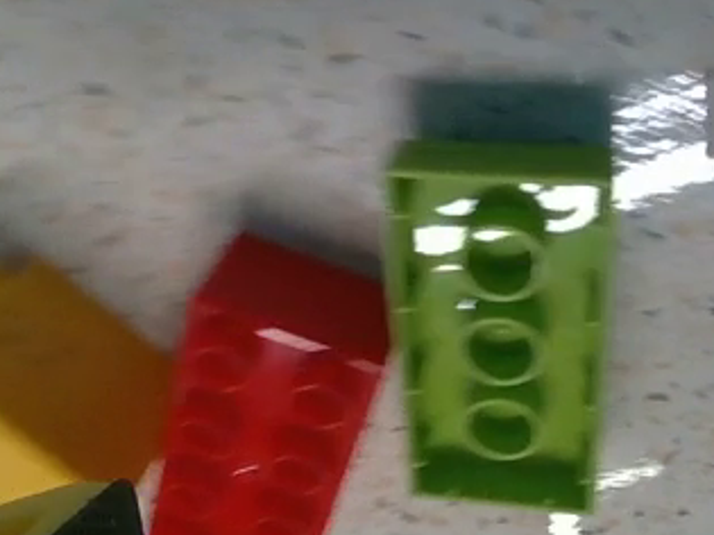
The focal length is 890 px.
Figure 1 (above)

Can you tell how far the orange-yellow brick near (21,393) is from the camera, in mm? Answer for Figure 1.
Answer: 149 mm
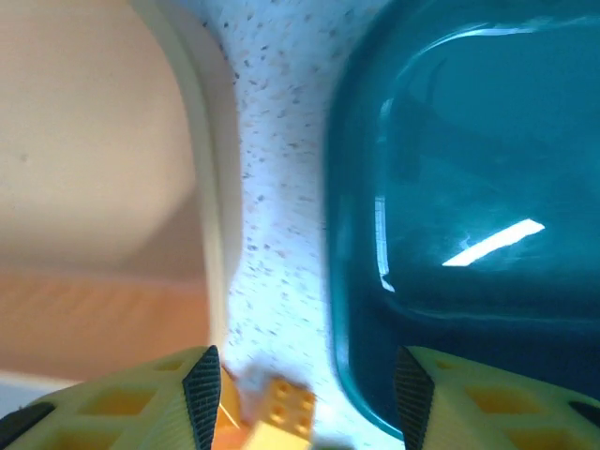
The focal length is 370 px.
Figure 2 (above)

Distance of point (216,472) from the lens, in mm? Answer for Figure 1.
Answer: 153 mm
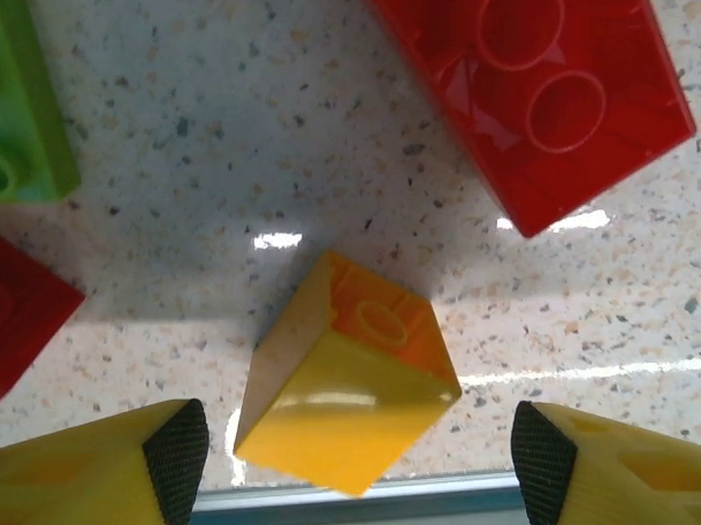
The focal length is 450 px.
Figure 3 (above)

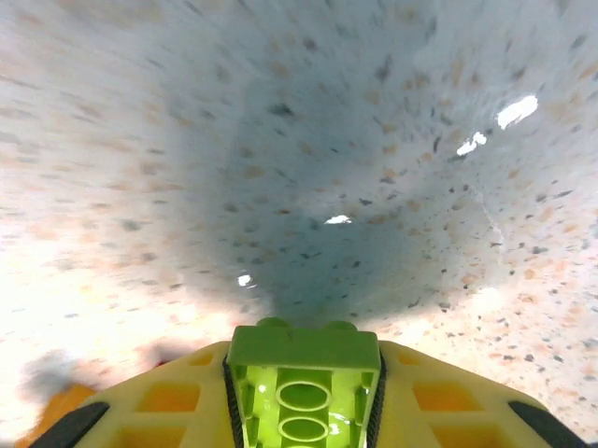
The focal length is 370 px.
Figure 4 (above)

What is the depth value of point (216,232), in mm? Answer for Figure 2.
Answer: 118 mm
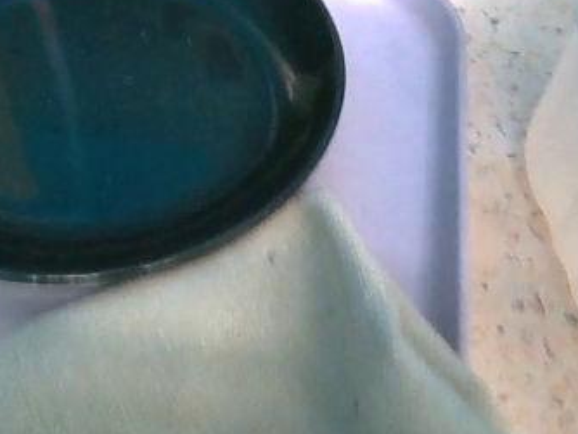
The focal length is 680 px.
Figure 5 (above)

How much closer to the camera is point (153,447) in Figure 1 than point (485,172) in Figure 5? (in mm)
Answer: 54 mm
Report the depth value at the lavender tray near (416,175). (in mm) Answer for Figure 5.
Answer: 206 mm
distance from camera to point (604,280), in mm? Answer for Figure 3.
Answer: 113 mm
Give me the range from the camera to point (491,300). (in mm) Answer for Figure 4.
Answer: 95 mm
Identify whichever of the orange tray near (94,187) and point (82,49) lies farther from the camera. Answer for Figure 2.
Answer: the orange tray near (94,187)
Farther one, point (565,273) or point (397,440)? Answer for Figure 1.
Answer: point (397,440)
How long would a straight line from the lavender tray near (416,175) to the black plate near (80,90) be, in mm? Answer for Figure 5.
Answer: 105 mm
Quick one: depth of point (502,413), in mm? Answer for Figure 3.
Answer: 136 mm
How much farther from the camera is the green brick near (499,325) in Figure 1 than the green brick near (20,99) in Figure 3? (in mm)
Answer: 57 mm
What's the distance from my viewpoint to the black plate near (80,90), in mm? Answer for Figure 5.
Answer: 203 mm
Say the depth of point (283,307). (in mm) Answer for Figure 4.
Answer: 104 mm
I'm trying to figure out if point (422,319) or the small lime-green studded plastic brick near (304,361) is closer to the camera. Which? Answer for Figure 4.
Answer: the small lime-green studded plastic brick near (304,361)
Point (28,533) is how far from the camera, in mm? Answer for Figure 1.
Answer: 82 mm
